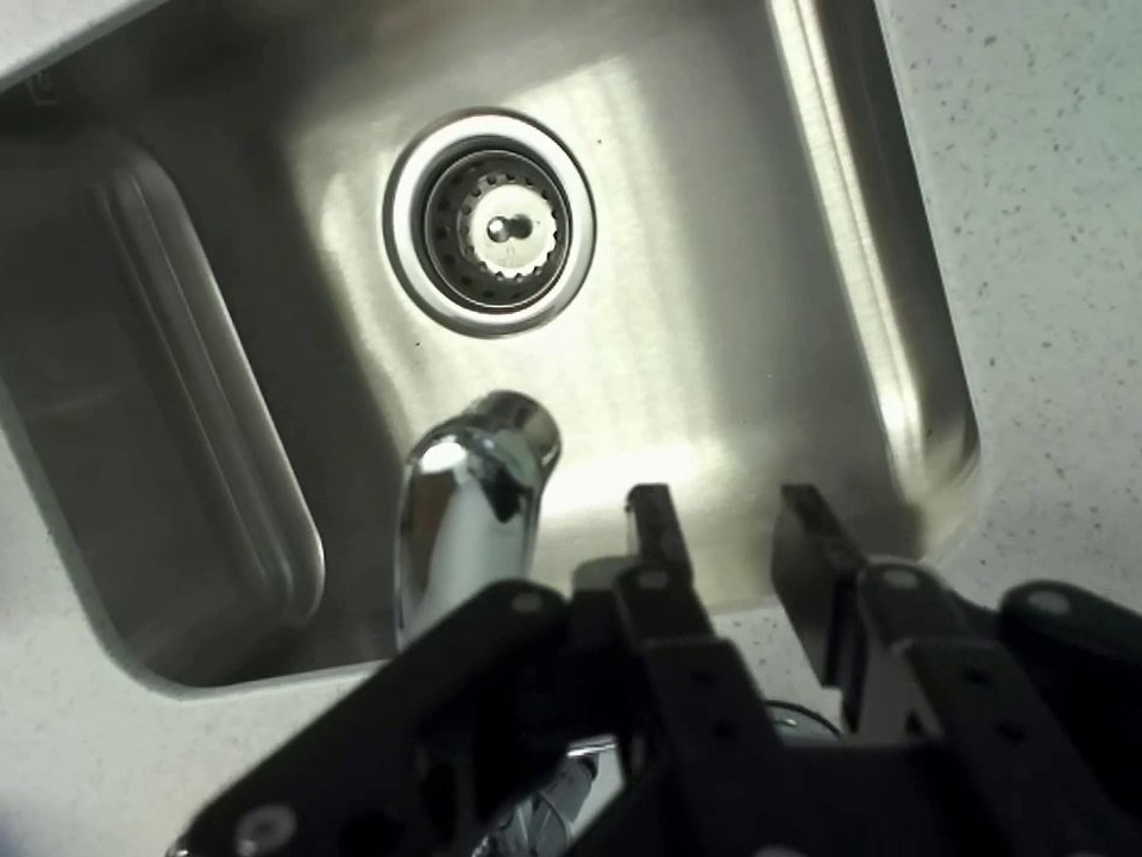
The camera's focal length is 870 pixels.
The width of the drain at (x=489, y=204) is 5 in.
